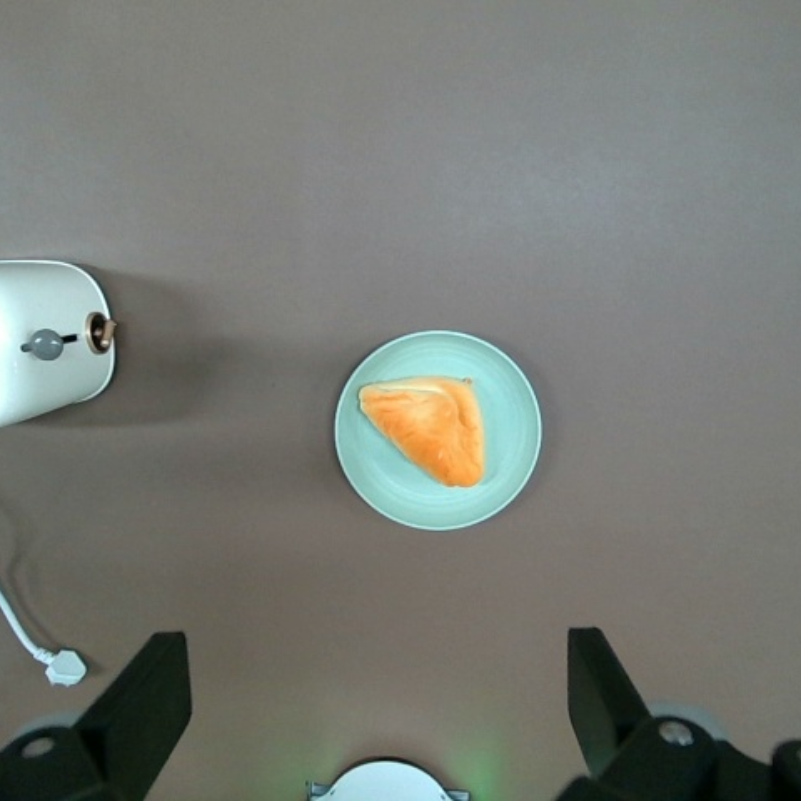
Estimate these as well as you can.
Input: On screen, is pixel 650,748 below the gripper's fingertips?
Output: yes
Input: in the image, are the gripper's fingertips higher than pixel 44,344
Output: no
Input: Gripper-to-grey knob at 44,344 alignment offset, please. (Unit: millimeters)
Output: 282 left and 54 up
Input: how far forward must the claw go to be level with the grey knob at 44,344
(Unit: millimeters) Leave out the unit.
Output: 340
